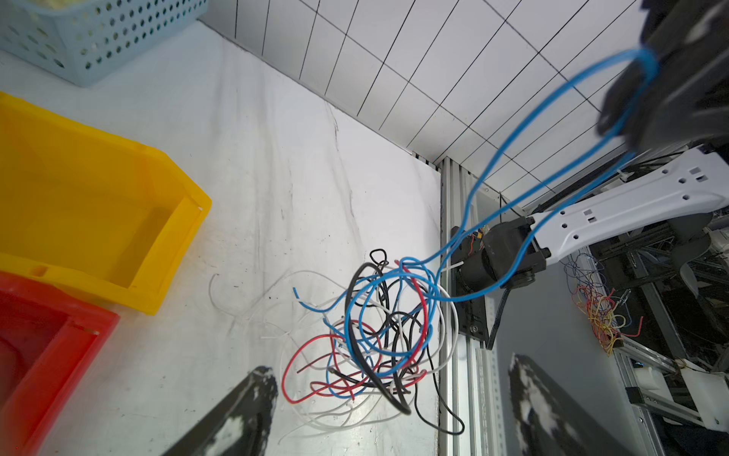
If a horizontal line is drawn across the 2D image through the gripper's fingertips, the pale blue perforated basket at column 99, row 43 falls above it.
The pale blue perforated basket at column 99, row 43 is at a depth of 28.0 centimeters.
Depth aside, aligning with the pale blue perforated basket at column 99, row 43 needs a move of 30.3 centimeters left and 13.1 centimeters up.
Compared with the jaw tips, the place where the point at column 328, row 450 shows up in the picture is lower.
